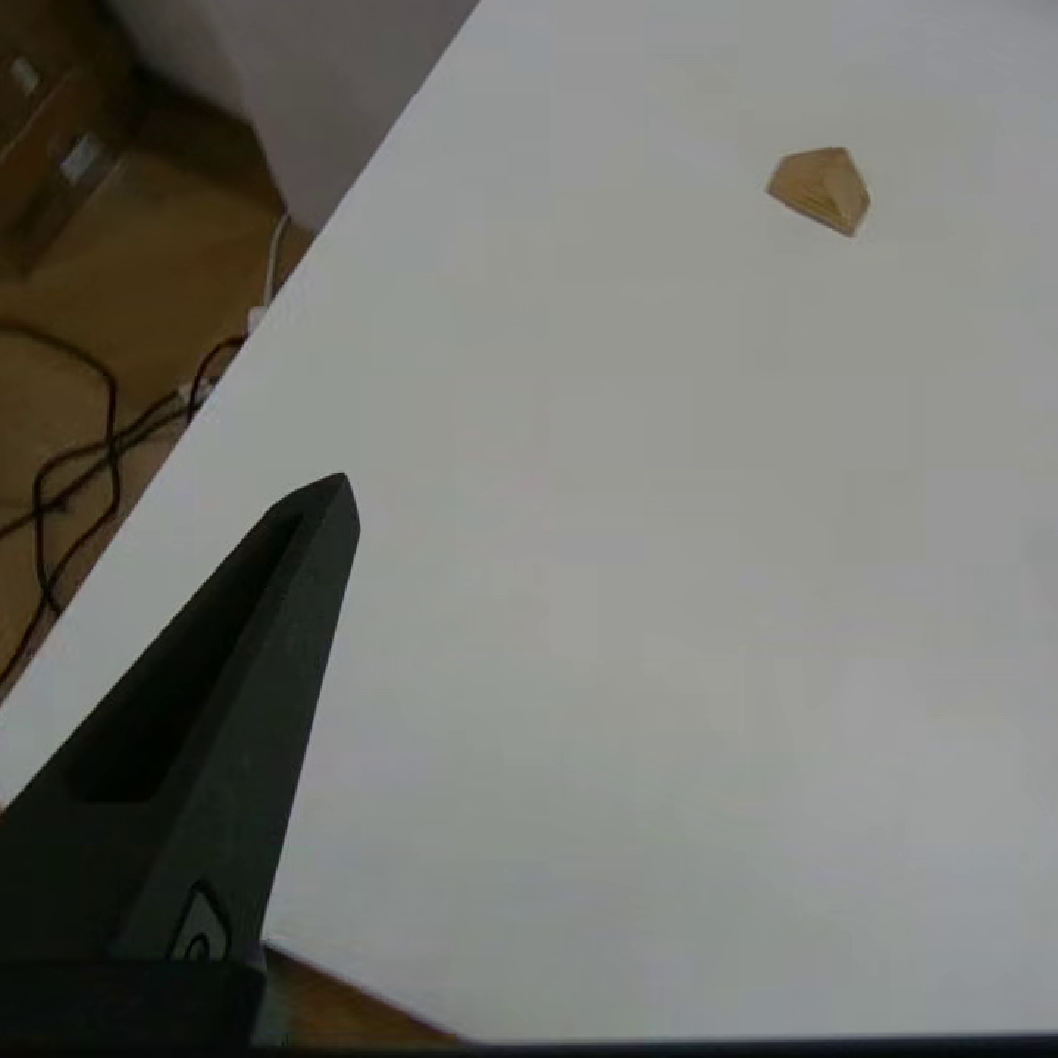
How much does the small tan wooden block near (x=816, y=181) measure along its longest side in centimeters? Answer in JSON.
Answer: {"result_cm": 4.7}
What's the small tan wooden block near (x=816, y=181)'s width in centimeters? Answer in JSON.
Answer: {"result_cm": 3.3}
